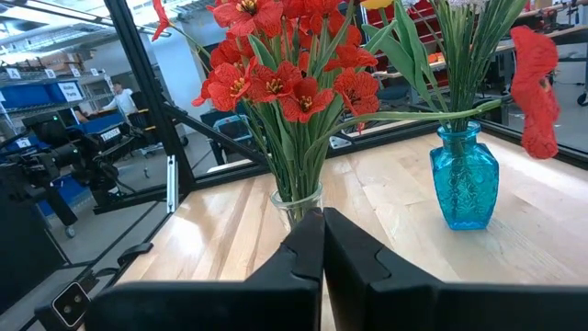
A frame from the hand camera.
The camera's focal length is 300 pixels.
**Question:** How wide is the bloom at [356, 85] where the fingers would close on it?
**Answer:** Approximately 0.8 inches.

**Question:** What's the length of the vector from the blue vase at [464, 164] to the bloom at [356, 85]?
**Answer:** Approximately 9.6 inches.

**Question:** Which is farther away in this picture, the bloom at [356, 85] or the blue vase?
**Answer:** The blue vase.

